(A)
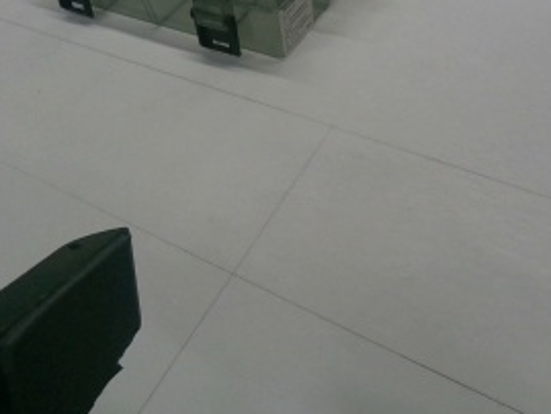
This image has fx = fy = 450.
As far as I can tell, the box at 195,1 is 250mm from the camera.
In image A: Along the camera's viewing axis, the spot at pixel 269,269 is 190mm out.
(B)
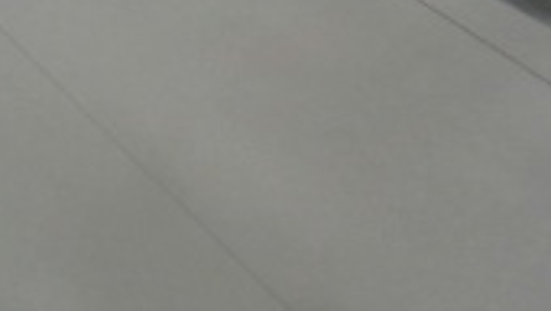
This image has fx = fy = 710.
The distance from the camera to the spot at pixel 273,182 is 183mm.
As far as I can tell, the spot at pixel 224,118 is 194mm from the camera.
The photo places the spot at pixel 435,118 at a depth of 190mm.
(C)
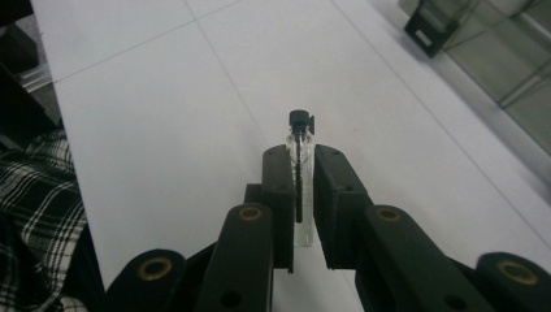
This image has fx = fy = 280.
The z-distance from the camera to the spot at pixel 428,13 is 161mm.
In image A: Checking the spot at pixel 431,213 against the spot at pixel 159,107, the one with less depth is the spot at pixel 431,213.
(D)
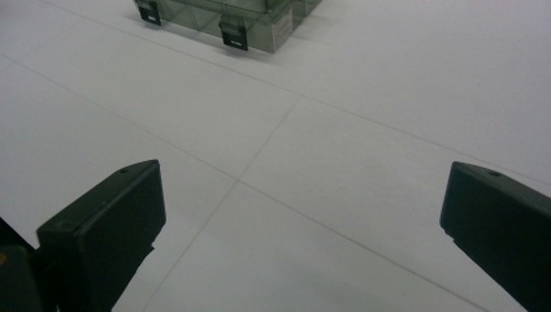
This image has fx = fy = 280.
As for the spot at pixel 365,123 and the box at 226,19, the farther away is the box at 226,19.
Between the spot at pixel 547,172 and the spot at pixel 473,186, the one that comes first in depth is the spot at pixel 473,186.
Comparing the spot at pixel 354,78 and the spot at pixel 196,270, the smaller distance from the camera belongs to the spot at pixel 196,270.
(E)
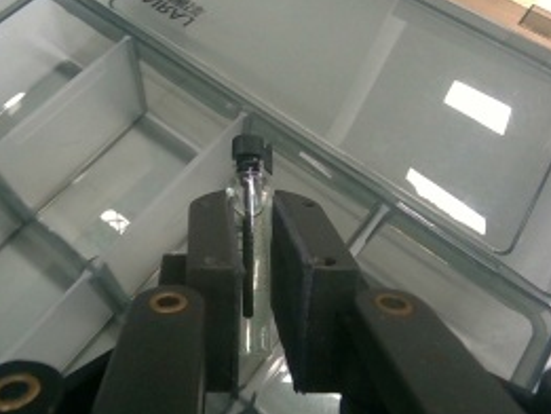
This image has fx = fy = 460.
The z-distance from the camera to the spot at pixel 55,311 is 107mm.
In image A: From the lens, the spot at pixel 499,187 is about 196mm away.
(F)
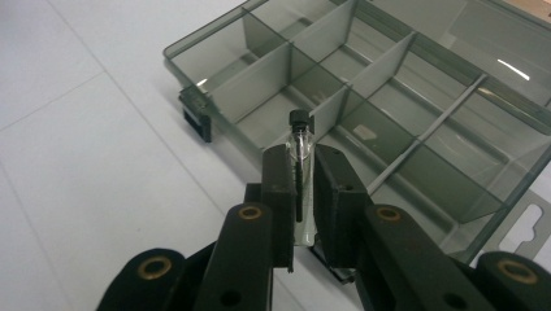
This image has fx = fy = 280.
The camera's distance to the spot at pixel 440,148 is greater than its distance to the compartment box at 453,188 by 40mm.
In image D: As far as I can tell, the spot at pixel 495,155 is 196mm from the camera.
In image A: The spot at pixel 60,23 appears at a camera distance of 318mm.
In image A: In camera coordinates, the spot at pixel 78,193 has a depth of 230mm.
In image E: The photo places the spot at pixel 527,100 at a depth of 209mm.
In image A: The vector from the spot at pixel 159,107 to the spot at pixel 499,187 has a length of 183mm.
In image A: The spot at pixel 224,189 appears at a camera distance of 217mm.
